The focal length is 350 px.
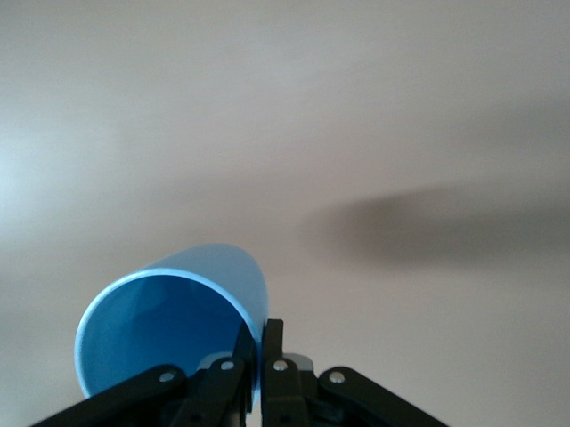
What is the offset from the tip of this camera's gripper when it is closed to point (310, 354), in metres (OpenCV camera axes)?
(0.039, 0.112, 0.259)

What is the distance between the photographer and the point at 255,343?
14.1 centimetres

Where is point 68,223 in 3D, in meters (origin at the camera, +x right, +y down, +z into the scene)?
(-0.330, 0.013, 0.515)

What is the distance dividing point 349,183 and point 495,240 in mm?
137

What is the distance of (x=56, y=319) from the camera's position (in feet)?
2.047

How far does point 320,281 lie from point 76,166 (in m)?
0.362

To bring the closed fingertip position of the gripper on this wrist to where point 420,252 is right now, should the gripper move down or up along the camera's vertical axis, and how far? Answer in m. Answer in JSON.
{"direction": "up", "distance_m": 0.024}

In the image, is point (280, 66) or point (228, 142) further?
point (228, 142)

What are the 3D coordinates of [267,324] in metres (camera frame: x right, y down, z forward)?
(-0.009, 0.049, 0.153)

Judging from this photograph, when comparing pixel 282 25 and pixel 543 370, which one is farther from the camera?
pixel 543 370

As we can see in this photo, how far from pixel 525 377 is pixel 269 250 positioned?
284 millimetres

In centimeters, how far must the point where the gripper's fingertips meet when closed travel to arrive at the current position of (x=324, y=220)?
20.3

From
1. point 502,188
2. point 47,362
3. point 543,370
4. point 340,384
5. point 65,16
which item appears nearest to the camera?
point 340,384

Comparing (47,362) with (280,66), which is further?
(47,362)

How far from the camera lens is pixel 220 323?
234 mm

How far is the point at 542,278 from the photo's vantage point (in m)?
0.295

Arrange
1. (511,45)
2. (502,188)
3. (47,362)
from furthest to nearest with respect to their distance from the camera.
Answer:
1. (47,362)
2. (502,188)
3. (511,45)

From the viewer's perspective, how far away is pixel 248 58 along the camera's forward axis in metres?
0.324

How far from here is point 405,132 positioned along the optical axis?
0.968ft

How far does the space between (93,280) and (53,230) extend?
9.9 centimetres

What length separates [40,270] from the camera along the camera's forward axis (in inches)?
23.11

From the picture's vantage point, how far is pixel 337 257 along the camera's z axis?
0.362m

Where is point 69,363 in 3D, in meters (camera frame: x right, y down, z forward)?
(-0.424, 0.289, 0.663)

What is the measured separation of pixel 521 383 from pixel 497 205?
0.617 feet

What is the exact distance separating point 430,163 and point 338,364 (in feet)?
0.853

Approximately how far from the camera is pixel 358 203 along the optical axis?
333mm

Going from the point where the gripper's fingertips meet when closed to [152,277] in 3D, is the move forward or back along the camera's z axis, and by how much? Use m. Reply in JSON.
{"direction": "forward", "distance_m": 0.039}
